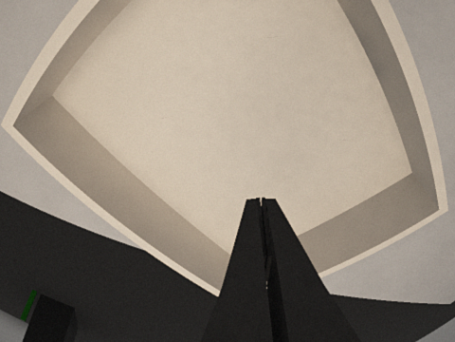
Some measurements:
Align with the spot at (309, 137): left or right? Right, no doubt.
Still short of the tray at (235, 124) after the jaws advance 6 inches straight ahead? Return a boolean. False
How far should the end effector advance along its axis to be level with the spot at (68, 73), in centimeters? Estimated 7.1 centimeters.
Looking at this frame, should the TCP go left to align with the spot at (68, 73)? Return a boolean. True
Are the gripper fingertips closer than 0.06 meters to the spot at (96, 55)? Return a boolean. False
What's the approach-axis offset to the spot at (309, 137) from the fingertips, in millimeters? Still 70 millimeters.
